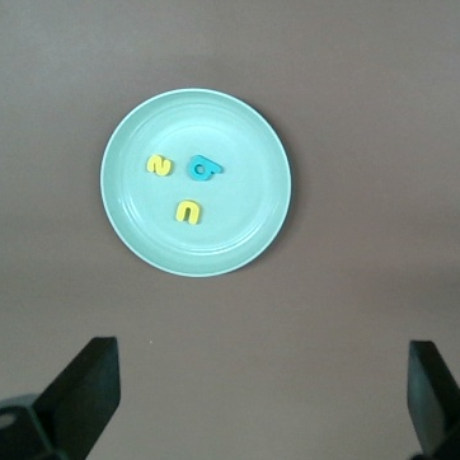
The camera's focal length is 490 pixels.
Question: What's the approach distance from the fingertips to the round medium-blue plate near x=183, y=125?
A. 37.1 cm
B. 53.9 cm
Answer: A.

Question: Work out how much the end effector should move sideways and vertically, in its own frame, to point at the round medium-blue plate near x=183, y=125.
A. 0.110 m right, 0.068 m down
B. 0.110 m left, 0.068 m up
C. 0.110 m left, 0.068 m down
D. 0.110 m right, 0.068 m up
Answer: B.

